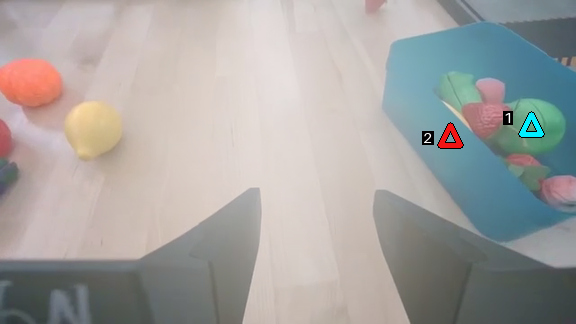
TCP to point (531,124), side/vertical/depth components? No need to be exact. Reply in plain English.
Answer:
19 centimeters right, 0 centimeters up and 13 centimeters forward, relative to the hand.
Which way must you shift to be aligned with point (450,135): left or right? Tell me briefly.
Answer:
The answer is right.
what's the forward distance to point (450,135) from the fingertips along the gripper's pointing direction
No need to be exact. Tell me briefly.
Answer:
Close to 12 centimeters.
